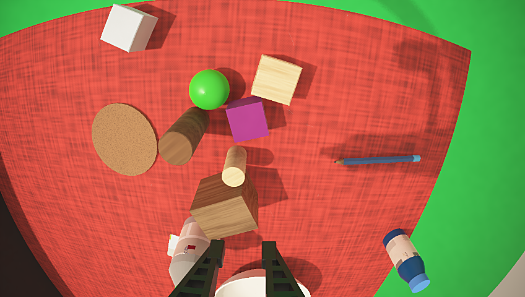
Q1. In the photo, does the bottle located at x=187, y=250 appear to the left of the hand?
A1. Yes.

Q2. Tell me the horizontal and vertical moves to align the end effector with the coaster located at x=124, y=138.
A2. Needs 16 cm left and 2 cm up to point at the coaster located at x=124, y=138.

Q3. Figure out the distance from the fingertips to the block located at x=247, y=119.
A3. Estimated at 13 cm.

